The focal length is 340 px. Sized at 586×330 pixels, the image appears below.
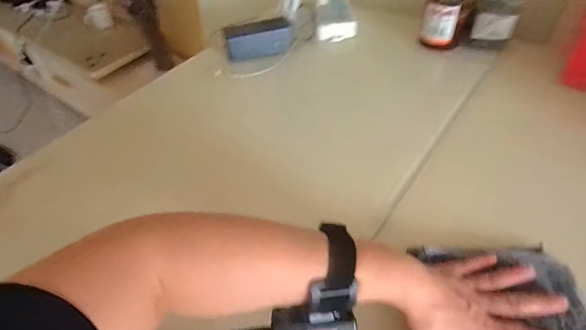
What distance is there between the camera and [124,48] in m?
1.476

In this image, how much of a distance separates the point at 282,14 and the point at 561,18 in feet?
1.716

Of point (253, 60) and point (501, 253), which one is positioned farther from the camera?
point (253, 60)

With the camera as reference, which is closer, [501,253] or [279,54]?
[501,253]

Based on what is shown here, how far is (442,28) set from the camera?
1.957 ft

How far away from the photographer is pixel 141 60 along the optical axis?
1.507 m

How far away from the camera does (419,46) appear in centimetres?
67.5

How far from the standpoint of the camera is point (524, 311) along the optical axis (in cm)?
29.5

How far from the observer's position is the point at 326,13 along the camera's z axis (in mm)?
714

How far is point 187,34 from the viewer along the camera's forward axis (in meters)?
1.472

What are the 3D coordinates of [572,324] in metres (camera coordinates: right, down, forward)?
(0.241, 0.138, 0.297)

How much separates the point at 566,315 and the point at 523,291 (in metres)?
0.038

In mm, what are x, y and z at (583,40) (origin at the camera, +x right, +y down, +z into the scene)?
(432, -185, 512)

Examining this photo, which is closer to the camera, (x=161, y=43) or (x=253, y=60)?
(x=253, y=60)

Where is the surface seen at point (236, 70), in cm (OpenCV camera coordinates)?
(-10.5, -17.6, 64.4)

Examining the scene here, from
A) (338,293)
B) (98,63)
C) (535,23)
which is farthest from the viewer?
(98,63)

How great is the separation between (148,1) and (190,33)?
0.226m

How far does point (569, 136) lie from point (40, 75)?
7.165 feet

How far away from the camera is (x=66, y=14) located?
5.583 ft

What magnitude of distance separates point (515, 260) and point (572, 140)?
345 mm

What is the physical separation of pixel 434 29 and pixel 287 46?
26.7cm

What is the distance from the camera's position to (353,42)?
2.275 feet

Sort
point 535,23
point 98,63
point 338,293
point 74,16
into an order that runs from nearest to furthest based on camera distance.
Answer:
point 338,293 → point 535,23 → point 98,63 → point 74,16
